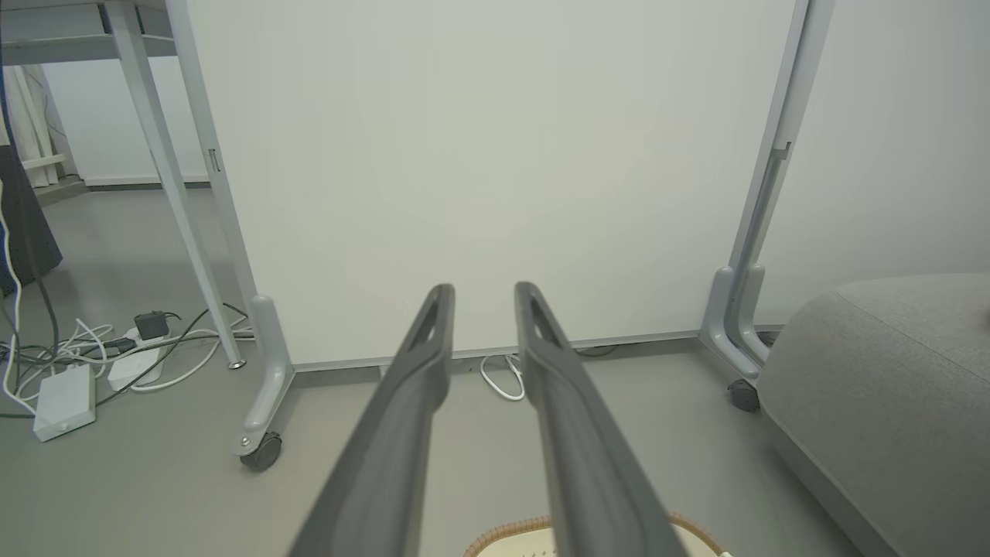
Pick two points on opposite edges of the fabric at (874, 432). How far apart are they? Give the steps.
Actual span ≈ 32.1 cm
Opposite edges: (874, 281), (874, 528)
Span in the image = 528 - 281 = 247 px
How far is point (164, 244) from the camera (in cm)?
164.1
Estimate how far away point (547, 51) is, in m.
0.599
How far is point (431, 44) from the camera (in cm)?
57.4
